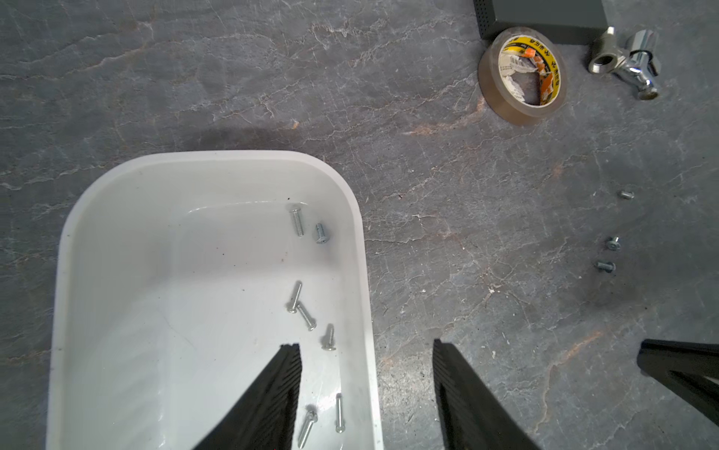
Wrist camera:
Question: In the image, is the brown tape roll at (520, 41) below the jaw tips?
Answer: No

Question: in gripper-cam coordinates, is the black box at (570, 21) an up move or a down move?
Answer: up

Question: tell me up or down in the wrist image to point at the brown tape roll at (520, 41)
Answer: up

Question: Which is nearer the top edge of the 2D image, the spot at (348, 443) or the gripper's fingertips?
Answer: The gripper's fingertips

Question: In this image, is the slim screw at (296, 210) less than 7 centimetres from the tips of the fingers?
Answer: No

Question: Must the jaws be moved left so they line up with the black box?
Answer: No

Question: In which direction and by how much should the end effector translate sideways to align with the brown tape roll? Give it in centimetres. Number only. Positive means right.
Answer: 17.7

